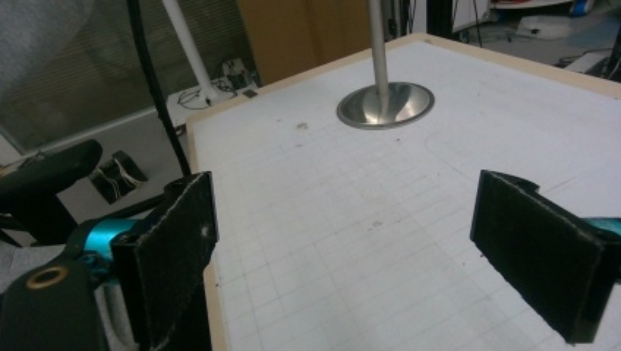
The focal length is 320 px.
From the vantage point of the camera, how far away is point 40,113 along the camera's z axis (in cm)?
244.3

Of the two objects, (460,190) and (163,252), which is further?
(460,190)

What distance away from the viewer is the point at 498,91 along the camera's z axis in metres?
0.46

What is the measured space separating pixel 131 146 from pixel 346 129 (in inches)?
87.63

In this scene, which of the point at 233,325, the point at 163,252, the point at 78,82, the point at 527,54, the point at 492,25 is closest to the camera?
the point at 163,252

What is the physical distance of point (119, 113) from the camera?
8.572 feet

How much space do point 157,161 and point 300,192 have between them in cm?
189.3

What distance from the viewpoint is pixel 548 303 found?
68 millimetres

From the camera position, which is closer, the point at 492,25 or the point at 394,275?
the point at 394,275

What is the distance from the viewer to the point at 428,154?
14.86 inches

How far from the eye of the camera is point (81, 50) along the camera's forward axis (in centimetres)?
231.4

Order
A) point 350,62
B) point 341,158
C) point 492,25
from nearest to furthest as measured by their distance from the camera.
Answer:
point 341,158 < point 350,62 < point 492,25

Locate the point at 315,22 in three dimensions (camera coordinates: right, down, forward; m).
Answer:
(0.033, -0.913, 1.897)

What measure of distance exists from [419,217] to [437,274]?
64 millimetres

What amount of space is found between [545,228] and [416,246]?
0.720ft

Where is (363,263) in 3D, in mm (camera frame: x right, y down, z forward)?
(47, 77, 276)

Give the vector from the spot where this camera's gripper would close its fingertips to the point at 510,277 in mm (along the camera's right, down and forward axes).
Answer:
(42, 19, -32)

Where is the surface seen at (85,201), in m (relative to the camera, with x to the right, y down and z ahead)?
(-1.263, 0.146, 1.779)

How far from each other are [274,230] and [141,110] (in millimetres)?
2760

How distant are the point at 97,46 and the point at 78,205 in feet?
4.24

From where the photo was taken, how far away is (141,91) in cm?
257.3

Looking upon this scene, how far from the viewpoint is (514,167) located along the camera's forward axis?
12.93 inches

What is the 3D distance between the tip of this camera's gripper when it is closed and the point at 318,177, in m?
0.28

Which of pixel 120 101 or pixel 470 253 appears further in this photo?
pixel 120 101

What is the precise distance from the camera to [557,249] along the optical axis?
6.5cm

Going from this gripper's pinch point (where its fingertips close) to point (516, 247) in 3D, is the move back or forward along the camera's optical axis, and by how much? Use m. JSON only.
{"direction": "back", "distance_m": 0.035}

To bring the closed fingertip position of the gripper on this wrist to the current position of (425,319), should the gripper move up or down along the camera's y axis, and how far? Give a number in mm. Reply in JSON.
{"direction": "down", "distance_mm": 97}
